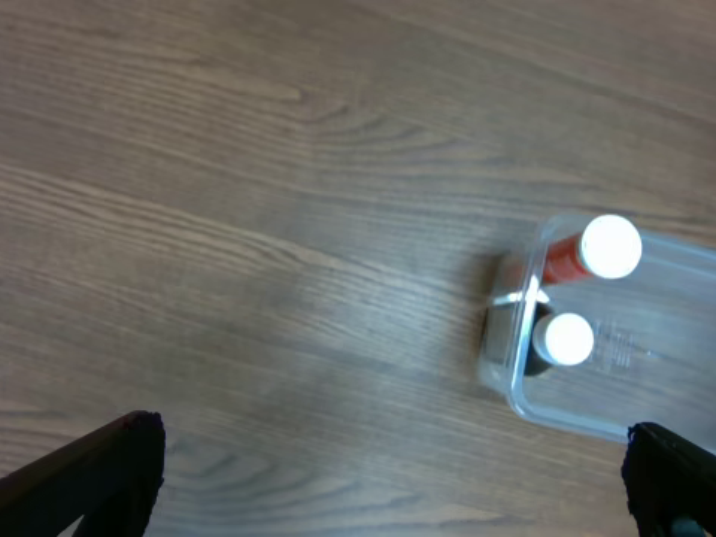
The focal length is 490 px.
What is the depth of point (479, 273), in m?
0.395
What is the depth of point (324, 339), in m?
0.370
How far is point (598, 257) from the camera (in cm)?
26.0
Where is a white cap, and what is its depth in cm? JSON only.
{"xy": [561, 330], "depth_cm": 27.9}
